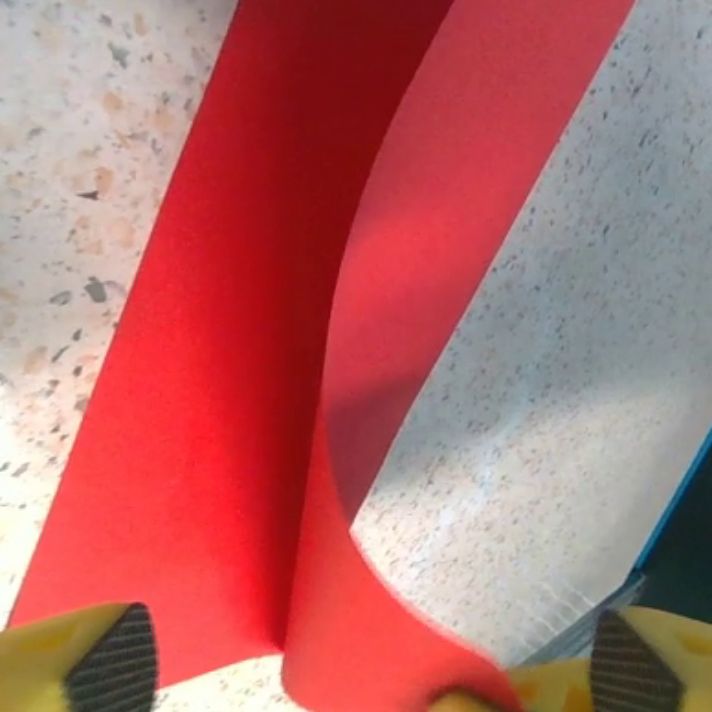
how far to strafe and how far to raise or lower to aim at the red sheet @ (400, 79) 5 millimeters to the right / 61 millimeters up.
How much reach is still needed along the approach axis to get level with the red sheet @ (400, 79)? 87 millimeters.
